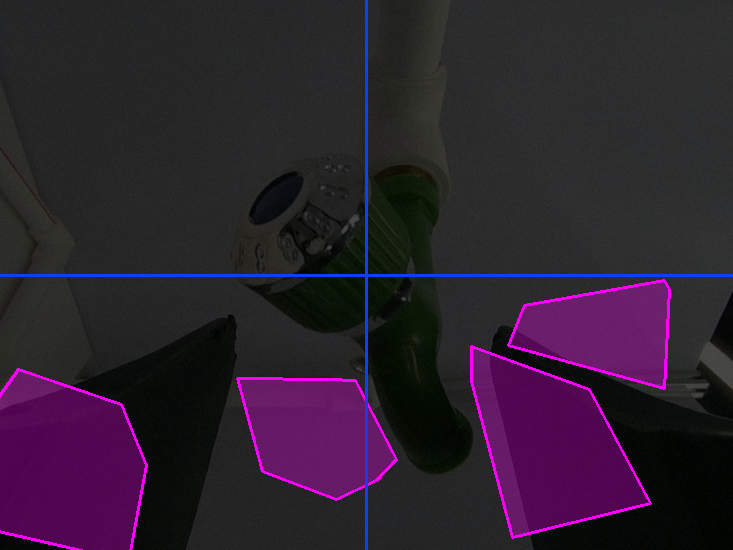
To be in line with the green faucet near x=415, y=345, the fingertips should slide 1.6 centimetres right.
